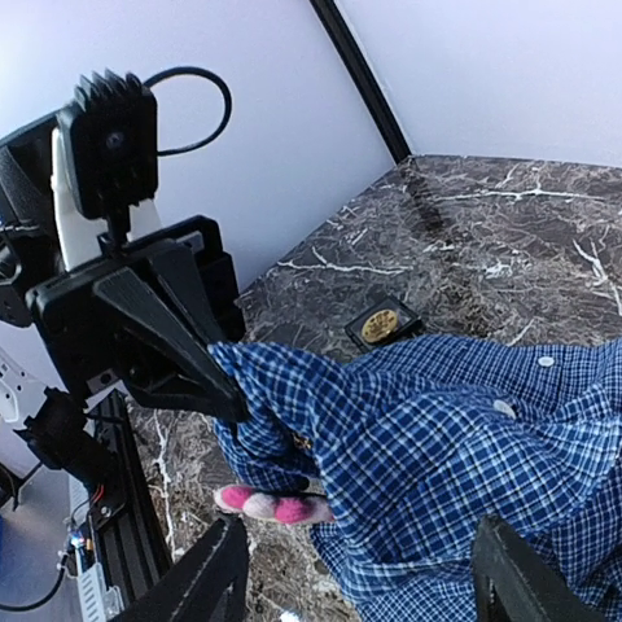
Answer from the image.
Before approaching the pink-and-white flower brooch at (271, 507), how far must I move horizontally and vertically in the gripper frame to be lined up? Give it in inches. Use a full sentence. It's 1.5 inches to the left and 2.5 inches down in the gripper's frame.
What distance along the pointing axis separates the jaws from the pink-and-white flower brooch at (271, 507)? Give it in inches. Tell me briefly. The pink-and-white flower brooch at (271, 507): 2.4 inches.
